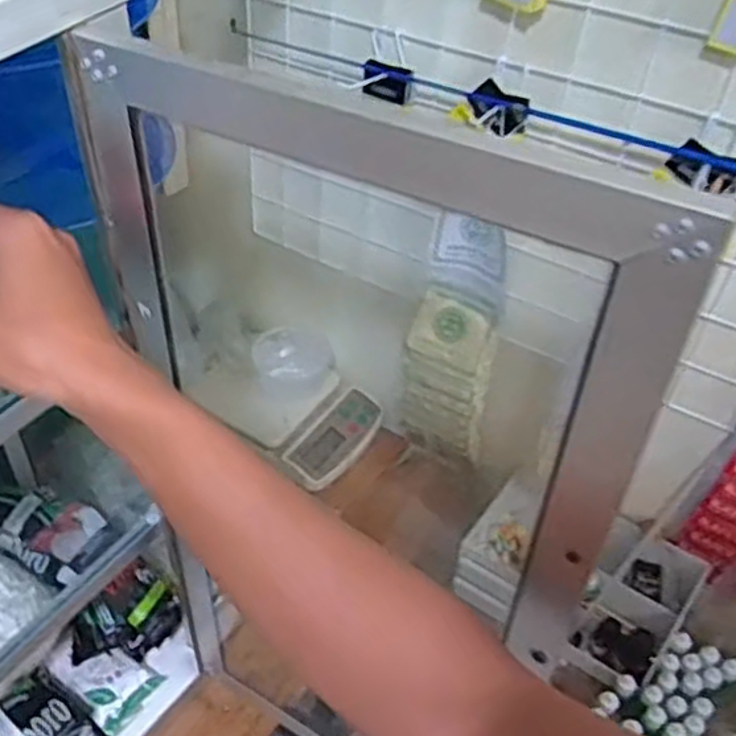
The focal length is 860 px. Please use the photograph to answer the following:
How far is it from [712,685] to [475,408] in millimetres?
368

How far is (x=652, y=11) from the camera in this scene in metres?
0.677

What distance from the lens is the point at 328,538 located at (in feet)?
1.370

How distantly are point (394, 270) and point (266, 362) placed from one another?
0.701ft

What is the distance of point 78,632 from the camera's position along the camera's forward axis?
780 mm

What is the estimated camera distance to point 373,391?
109.0 centimetres

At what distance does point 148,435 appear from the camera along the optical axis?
400mm

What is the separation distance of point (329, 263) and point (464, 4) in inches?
13.16

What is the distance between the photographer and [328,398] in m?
1.072

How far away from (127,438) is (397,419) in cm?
71.0

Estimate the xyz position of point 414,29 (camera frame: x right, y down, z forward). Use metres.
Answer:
(0.036, -0.301, 0.785)

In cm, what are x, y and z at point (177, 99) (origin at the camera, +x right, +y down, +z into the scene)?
(-8.7, -12.0, 37.7)

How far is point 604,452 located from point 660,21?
0.451 metres

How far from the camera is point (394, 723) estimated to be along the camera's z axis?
1.373 feet

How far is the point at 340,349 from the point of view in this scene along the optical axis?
107.9 cm

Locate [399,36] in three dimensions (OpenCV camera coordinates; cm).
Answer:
(2.3, -29.7, 78.8)

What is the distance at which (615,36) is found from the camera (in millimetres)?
703
